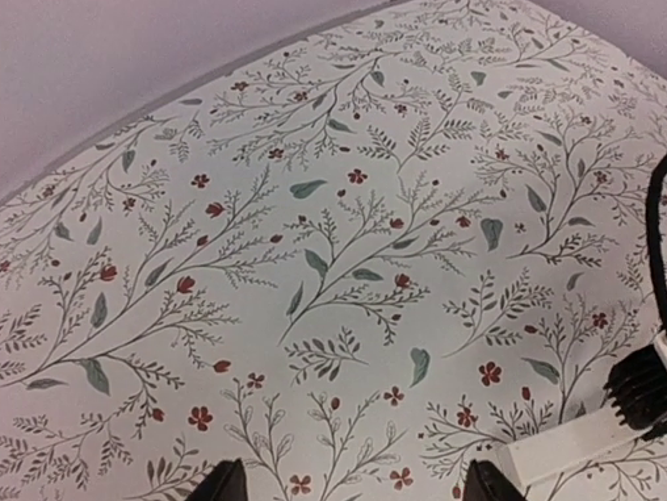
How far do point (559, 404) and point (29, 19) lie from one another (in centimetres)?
55.7

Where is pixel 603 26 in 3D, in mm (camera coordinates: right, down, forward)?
(435, -367, 576)

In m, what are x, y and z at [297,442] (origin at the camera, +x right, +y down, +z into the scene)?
(-0.024, 0.121, 0.266)

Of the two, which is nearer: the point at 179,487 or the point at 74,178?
the point at 179,487

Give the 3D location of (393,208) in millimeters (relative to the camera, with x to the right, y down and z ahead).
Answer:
(49, -35, 367)

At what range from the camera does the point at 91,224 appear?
0.372m

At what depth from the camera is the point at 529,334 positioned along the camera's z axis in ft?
0.981

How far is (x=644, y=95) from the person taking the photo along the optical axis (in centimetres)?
46.9

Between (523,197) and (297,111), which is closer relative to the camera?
(523,197)

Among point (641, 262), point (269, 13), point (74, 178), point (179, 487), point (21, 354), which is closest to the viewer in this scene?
point (179, 487)

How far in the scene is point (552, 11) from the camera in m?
0.640

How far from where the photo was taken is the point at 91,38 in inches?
15.03

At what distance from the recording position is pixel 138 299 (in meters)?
0.327

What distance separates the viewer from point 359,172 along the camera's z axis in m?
0.391

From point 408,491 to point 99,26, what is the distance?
49.0cm

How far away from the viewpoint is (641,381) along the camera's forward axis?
6.26 inches

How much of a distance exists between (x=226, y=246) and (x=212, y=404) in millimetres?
127

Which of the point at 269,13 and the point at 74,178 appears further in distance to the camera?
the point at 269,13

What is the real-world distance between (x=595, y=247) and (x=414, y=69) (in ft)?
0.934

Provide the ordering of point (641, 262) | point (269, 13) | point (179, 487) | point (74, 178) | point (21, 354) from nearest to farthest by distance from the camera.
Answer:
point (179, 487), point (21, 354), point (641, 262), point (74, 178), point (269, 13)

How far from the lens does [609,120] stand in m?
0.435

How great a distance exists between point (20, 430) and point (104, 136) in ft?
1.032

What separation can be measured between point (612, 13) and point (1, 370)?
2.940 ft
